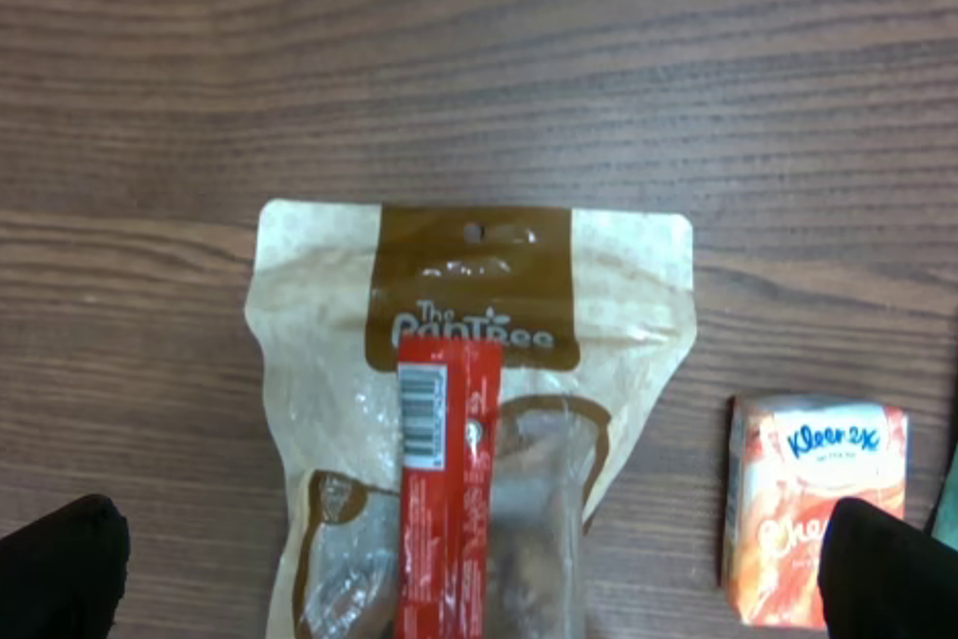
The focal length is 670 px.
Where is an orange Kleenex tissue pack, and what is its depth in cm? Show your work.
Pixel: (820, 446)
Opposite edges: (807, 626), (821, 396)
Span in the image = sqrt((821 - 807)^2 + (626 - 396)^2) = 230 px
Actual span ≈ 7.8 cm
Distance = focal length * actual span / span in the image = 670 * 7.8 / 230 = 22.7 cm
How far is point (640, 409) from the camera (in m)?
0.235
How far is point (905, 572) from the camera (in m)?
0.072
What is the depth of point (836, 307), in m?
0.240
